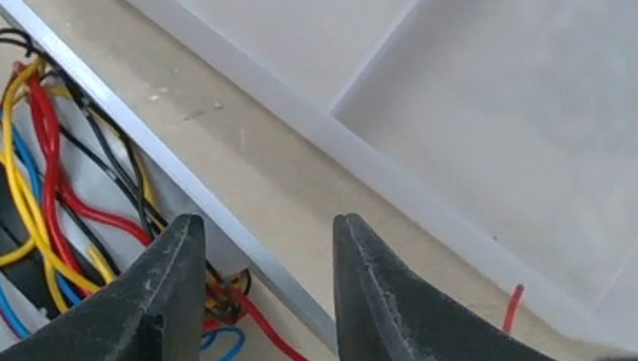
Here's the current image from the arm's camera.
What depth would a depth sensor at the camera report for the point at (267,163) (cm)?
33.2
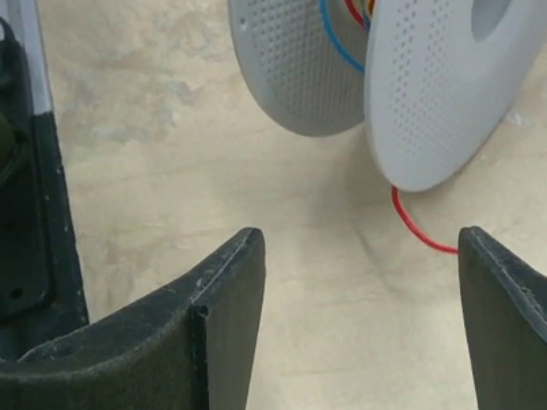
What depth would a depth sensor at the camera report for the point at (140,103) (cm)?
37.7
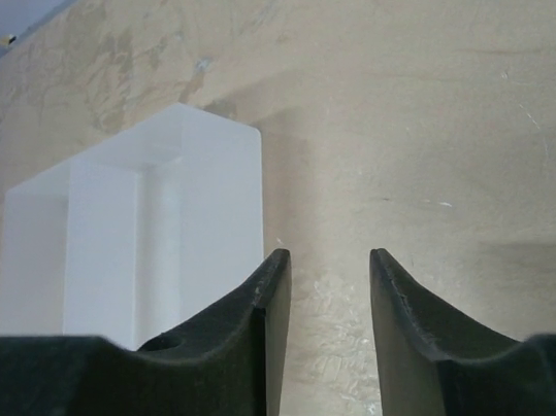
What depth would a depth sensor at the camera report for the point at (353,351) (cm)?
21.8
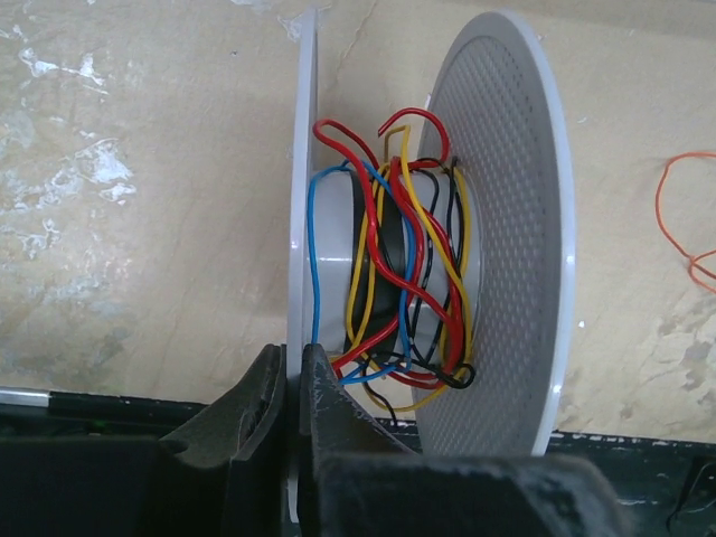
What depth would a depth sensor at the camera report for the point at (562,352) (cm)?
11.8
